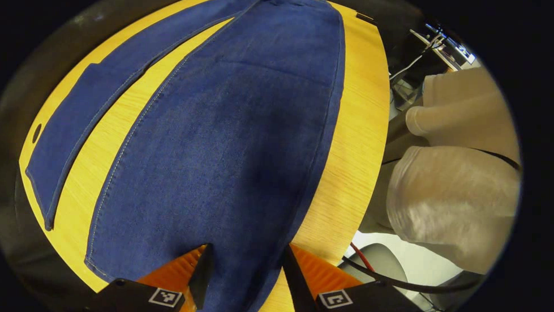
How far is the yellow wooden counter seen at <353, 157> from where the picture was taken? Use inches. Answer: 6.0 inches.
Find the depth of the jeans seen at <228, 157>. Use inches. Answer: 5.3 inches.
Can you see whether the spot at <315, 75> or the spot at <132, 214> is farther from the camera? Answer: The spot at <315, 75>.
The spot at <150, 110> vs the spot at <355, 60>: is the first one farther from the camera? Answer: No.
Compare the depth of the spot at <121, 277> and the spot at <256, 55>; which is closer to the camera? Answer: The spot at <121, 277>.
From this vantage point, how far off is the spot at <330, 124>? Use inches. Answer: 6.3 inches.
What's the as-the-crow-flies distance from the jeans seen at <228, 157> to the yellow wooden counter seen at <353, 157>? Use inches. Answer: 4.2 inches.
